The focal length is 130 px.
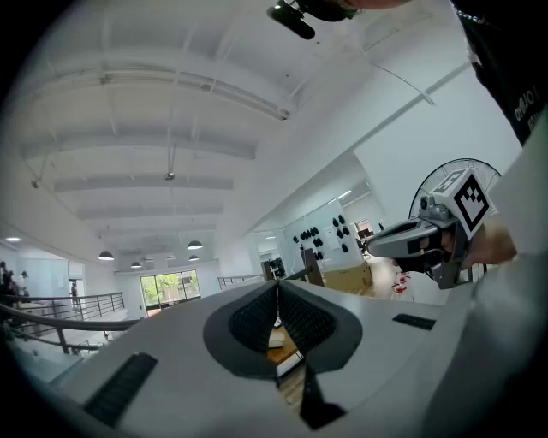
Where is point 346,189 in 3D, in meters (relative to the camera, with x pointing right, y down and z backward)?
(1.898, -0.759, -3.110)

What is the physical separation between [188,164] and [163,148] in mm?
738

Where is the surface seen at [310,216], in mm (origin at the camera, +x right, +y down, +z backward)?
(1167, -70, -4093)

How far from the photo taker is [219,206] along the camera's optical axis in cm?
486.0

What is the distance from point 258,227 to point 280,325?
375.2 cm

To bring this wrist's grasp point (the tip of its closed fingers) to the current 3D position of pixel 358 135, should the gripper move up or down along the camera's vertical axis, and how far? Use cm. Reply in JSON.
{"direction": "up", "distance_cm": 95.2}

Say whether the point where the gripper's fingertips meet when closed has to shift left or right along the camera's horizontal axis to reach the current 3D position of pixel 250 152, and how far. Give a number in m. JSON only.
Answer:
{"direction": "left", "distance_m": 0.564}

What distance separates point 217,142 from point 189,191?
75.97 inches

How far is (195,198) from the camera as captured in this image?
384.7cm

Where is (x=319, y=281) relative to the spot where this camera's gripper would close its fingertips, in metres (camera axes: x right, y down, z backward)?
(0.668, 0.886, -1.644)

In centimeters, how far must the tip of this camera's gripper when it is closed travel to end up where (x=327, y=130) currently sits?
187.4

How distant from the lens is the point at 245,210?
10.746 feet

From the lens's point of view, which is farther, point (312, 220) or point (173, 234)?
point (173, 234)

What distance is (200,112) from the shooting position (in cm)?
160.4

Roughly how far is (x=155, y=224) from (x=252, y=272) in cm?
413.1

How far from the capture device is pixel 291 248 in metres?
4.76

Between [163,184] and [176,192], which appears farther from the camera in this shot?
[176,192]

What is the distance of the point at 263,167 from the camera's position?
2.58 metres

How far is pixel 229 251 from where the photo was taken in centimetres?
508.2

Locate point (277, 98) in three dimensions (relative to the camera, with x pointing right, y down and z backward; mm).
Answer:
(52, -1791, -1523)

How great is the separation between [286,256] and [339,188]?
9.670 ft

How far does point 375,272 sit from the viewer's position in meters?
2.88

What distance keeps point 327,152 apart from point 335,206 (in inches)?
88.79

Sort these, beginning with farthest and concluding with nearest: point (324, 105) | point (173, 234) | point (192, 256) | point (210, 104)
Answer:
point (192, 256) → point (173, 234) → point (210, 104) → point (324, 105)

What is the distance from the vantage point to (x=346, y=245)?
3148 mm

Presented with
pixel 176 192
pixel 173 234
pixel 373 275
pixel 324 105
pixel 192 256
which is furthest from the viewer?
pixel 192 256

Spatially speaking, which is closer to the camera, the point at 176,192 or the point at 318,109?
the point at 318,109
